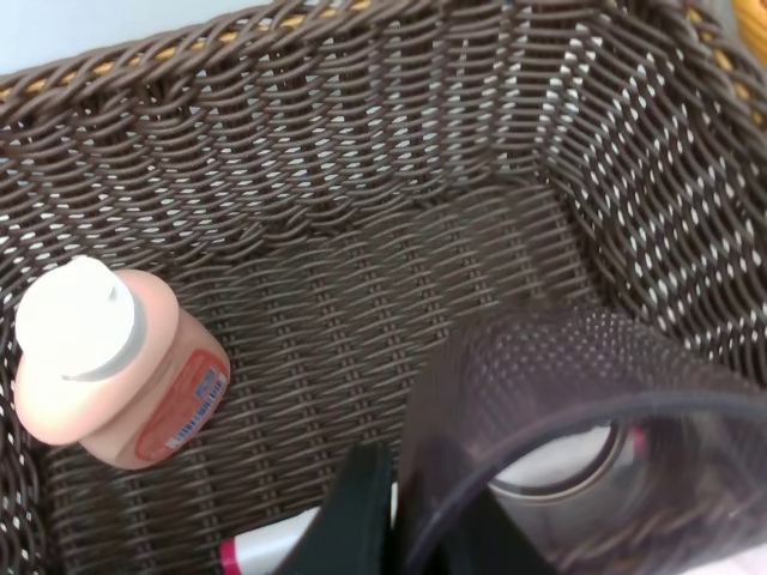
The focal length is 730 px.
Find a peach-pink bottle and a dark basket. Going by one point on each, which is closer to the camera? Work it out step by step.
Peach-pink bottle: at (124, 376), depth ≈ 19.7 cm
Dark basket: at (357, 174), depth ≈ 29.7 cm
Compare the depths: 19.7 < 29.7
Closer to the camera: peach-pink bottle
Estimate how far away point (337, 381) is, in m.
0.29
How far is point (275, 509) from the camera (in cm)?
27.3
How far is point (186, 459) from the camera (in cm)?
27.8
